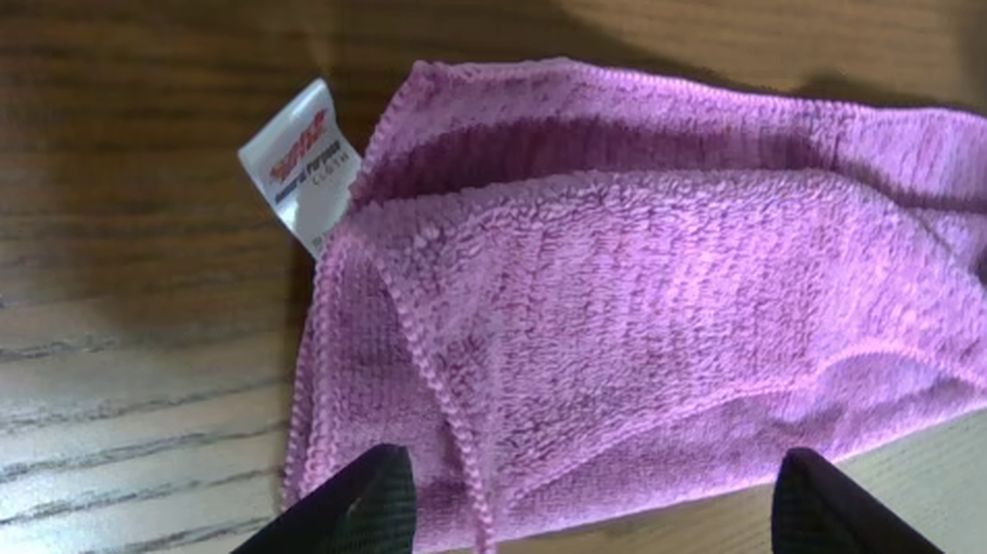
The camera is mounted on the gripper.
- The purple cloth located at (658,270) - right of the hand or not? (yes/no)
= Yes.
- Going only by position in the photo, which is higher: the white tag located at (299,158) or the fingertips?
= The white tag located at (299,158).
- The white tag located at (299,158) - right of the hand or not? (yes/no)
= No.
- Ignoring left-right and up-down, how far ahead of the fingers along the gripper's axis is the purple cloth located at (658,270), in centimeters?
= 8
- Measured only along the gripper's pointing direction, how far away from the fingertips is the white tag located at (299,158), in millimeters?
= 61
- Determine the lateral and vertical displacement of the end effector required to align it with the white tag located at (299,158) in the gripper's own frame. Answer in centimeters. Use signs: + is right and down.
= -6, -3
